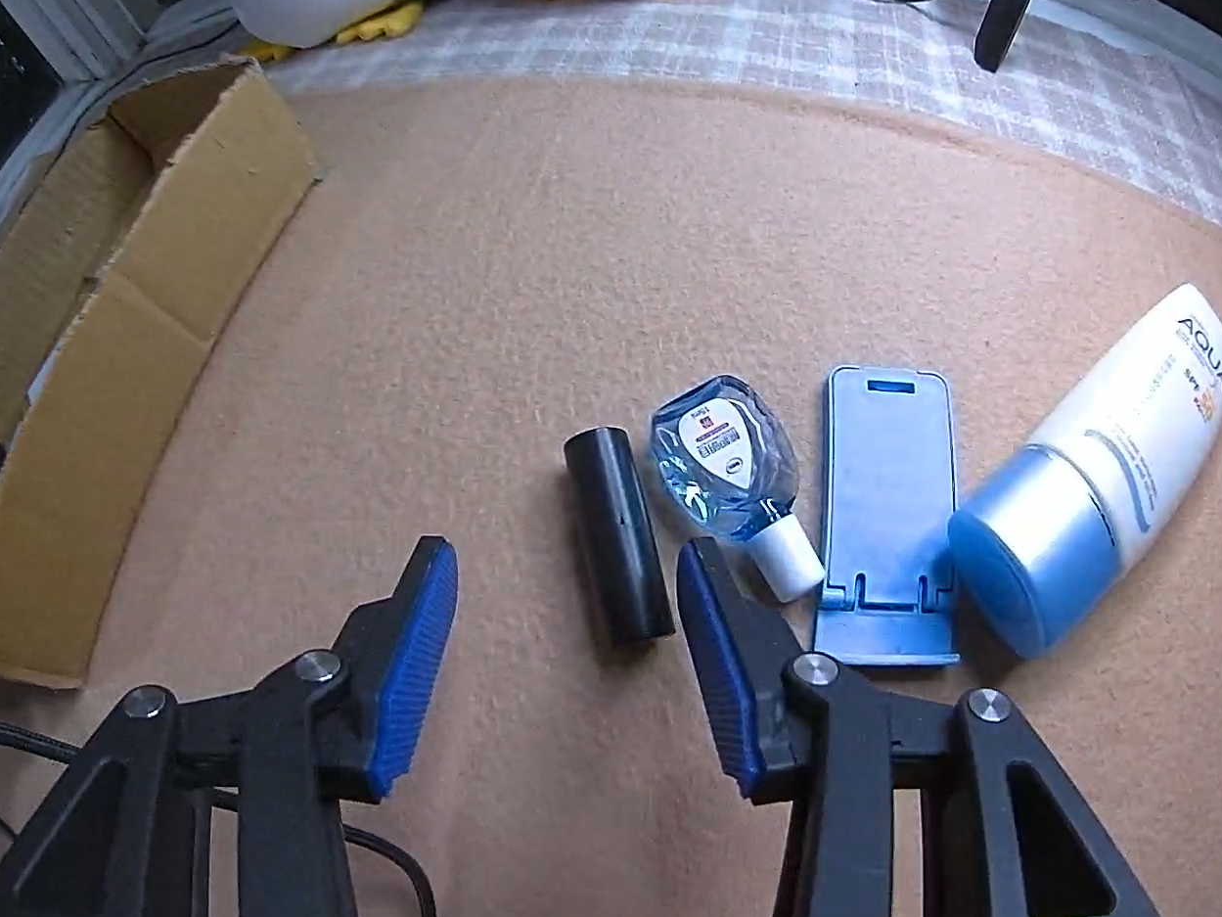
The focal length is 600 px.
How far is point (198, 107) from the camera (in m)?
0.23
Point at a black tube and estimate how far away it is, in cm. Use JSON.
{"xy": [612, 513], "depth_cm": 13.5}
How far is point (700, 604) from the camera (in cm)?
9.6
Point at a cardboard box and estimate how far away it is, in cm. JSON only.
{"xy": [113, 284], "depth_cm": 15.3}
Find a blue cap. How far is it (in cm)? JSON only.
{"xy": [1037, 557], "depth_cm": 9.3}
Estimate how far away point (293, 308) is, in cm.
20.7
